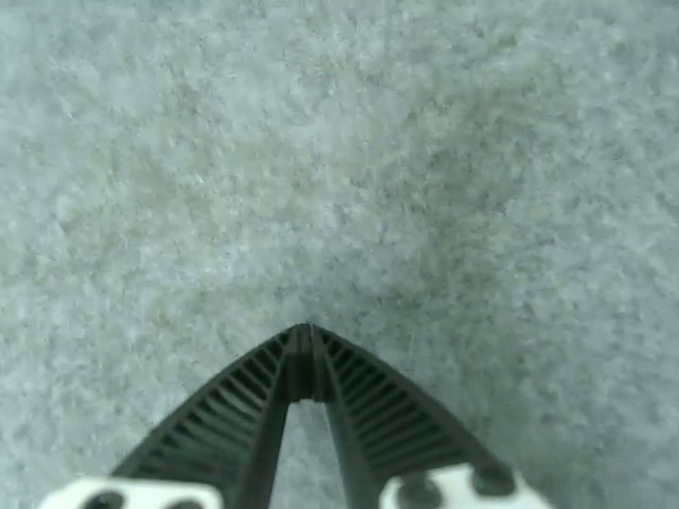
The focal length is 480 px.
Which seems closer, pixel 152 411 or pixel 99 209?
pixel 152 411

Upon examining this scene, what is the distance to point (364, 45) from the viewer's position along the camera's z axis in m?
0.177

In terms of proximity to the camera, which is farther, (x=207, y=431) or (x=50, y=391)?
(x=50, y=391)

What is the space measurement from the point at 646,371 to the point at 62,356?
17.7 centimetres

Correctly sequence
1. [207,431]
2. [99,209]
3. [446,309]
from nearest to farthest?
1. [207,431]
2. [446,309]
3. [99,209]

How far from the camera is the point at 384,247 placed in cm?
15.4

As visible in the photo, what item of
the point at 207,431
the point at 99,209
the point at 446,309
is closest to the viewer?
the point at 207,431

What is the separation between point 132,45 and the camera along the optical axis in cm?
18.9

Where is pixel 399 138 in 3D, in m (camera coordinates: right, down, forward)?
(0.021, -0.041, 0.165)

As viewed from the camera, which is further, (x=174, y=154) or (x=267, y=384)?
(x=174, y=154)

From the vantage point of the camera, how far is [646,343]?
0.452ft

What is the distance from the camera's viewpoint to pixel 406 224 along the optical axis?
0.156 m

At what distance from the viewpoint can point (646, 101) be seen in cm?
16.0

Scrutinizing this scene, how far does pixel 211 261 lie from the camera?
15.9 centimetres

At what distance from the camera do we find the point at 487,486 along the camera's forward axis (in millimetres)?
74

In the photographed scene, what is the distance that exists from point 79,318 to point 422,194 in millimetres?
120

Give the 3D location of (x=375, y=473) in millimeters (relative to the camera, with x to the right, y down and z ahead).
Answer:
(6, 36, 80)

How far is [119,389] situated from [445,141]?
0.133 m

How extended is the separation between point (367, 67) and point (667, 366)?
135 mm

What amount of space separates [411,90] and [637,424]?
125 millimetres

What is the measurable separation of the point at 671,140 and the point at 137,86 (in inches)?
7.40

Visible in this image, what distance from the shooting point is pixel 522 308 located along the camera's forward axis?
0.474 feet

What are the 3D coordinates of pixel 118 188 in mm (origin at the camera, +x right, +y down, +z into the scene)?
(-78, -24, 170)
